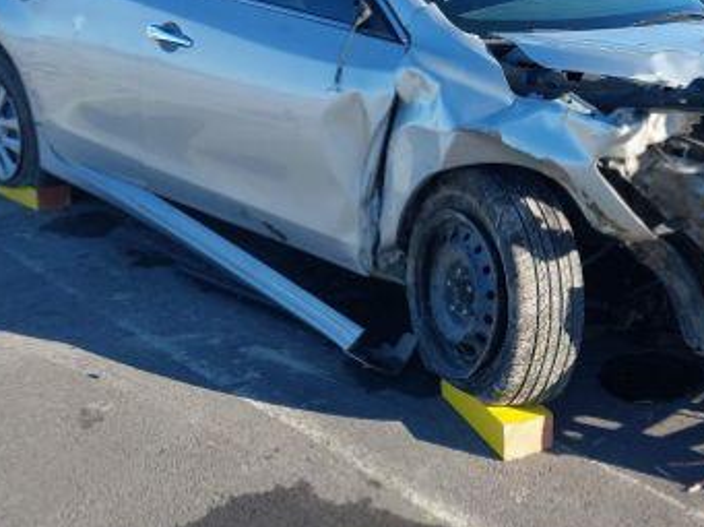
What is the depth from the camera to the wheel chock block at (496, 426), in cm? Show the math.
Edge pixels: (440, 396), (553, 425)
Physical size across the view: about 36.3 cm
Size in pixels = sqrt((553 - 440)^2 + (425 - 396)^2) = 117 px
Focal length: about 1080 px
Depth = focal length * physical size / size in pixels = 1080 * 36.3 / 117 = 335.1 cm
